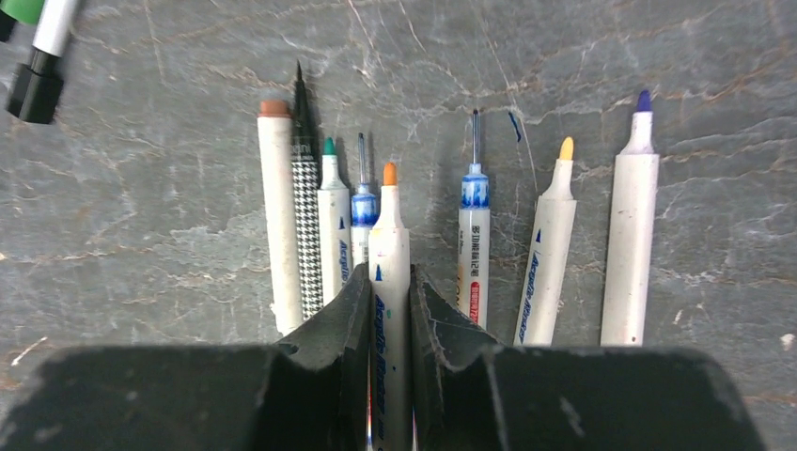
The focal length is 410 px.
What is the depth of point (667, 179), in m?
0.14
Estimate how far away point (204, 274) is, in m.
0.19
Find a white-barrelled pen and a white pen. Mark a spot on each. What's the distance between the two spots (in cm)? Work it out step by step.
White-barrelled pen: at (554, 215), depth ≈ 13.8 cm
White pen: at (333, 192), depth ≈ 15.7 cm
Difference across the image ≈ 7.9 cm
Depth difference = 15.7 - 13.8 = 1.9 cm
Straight-line distance = √(difference across the image² + depth difference²) = √(7.9² + 1.9²) = 8.1 cm
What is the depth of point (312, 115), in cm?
16.2
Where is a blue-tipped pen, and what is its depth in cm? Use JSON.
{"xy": [643, 103], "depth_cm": 13.0}
